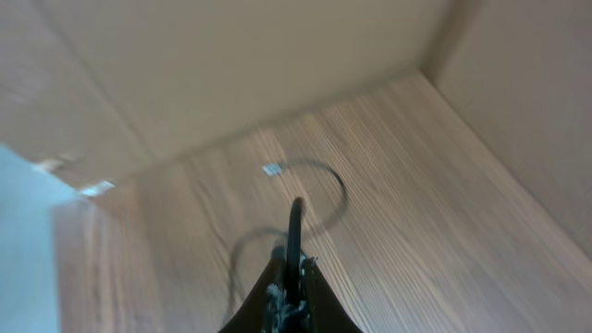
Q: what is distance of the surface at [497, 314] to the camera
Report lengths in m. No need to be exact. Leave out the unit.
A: 0.45
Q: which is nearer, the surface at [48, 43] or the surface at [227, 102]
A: surface at [48, 43]
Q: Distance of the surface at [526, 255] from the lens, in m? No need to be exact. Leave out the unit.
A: 0.50
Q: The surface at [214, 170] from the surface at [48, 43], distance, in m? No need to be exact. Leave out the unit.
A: 0.31
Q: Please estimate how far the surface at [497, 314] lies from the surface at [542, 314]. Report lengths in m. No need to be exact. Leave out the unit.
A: 0.07
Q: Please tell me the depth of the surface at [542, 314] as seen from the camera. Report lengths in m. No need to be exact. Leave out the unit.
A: 0.46
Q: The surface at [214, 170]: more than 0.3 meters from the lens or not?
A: Yes.
